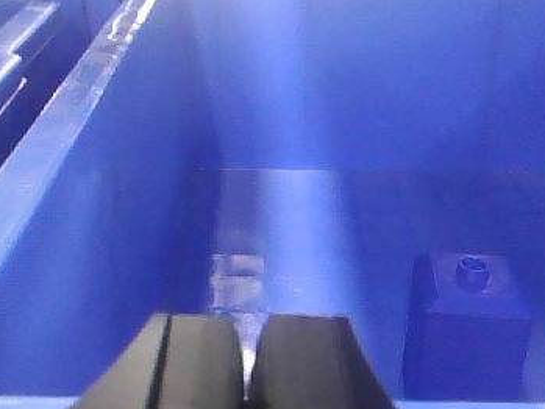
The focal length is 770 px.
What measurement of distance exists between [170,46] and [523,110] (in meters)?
0.28

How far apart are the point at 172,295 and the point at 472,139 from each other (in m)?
0.28

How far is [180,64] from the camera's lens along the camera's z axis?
508 mm

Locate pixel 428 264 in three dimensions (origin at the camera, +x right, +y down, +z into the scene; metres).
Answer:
(0.072, 0.028, 0.364)

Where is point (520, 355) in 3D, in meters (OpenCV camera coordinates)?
(0.108, 0.066, 0.349)

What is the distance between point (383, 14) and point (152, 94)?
0.728 feet

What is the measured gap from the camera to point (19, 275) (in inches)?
7.69

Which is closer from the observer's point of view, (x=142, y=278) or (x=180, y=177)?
(x=142, y=278)

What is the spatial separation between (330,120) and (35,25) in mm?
257

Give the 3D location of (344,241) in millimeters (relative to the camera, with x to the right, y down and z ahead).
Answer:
(48, 24, 518)

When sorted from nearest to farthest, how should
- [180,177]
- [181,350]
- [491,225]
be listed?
[181,350]
[180,177]
[491,225]

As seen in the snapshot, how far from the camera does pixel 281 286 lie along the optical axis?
470 millimetres

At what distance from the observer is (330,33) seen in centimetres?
56.1

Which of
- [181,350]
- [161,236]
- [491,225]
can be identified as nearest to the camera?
[181,350]

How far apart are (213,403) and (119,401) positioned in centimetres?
1.2

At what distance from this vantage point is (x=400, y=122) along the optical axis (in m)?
0.59

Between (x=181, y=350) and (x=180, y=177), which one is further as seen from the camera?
(x=180, y=177)

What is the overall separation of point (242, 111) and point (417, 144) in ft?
0.45

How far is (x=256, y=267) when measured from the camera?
1.599ft

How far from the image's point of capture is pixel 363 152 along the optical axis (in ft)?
1.98

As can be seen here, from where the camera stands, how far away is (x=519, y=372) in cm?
35.3

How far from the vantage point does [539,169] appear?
23.97 inches
